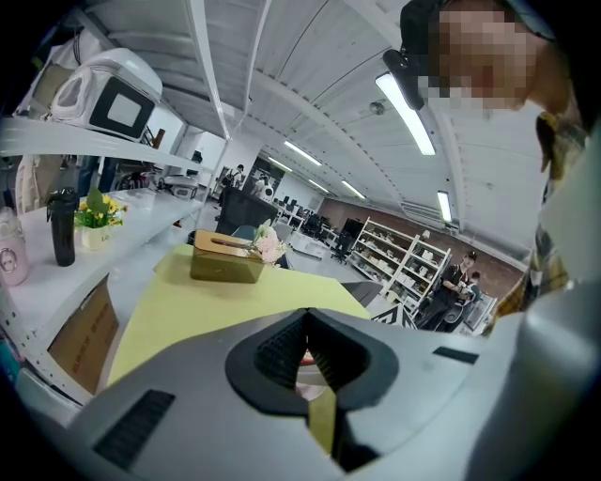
Please tell me the depth of the spot at x=411, y=188 as seen from the camera. Report lengths in feet. A rough figure will do. Digits only.
Answer:
10
Looking at this photo, would you say the spot at x=189, y=225 is nearer to the camera than the spot at x=178, y=162? Return a boolean.
Answer:
False
Of the two, the spot at x=302, y=130 and the spot at x=252, y=174, which one is farther back?
Answer:
spot at x=252, y=174
If you measured from the camera, how much farther would the spot at x=412, y=270 be than the spot at x=392, y=143 in feet? A rough figure will do. Digits only.
Answer:
5
Distance from the spot at x=411, y=188 to the spot at x=189, y=225 in feet? A rough figure will do. Digits only.
Answer:
16
